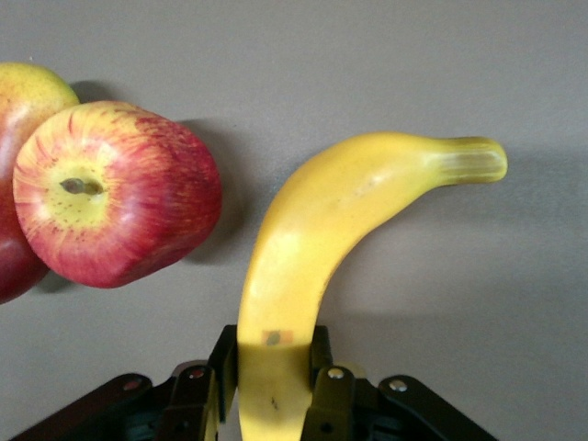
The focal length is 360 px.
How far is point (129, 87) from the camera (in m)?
0.18
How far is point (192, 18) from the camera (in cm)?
17.3
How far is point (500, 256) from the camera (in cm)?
15.5
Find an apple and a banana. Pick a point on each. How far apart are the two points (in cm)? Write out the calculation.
Apple: pixel (119, 192), depth ~ 11.8 cm
Banana: pixel (358, 183), depth ~ 13.1 cm
Difference across the image ~ 8.2 cm
Depth difference = 13.1 - 11.8 = 1.3 cm
Straight-line distance = sqrt(difference across the image**2 + depth difference**2) = sqrt(8.2**2 + 1.3**2) = 8.3 cm
